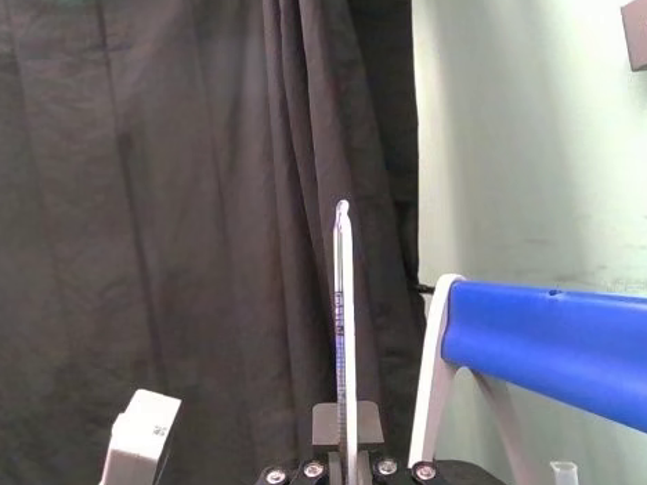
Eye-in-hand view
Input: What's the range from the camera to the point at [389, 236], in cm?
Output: Approximately 91.3 centimeters.
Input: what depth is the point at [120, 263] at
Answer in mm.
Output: It's 1141 millimeters away.
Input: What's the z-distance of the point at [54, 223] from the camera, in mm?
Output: The point at [54, 223] sits about 1136 millimeters away.
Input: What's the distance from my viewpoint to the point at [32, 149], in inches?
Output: I'd say 44.6 inches.
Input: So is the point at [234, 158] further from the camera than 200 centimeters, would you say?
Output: No.
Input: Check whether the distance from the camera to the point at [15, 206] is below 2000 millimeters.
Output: Yes.
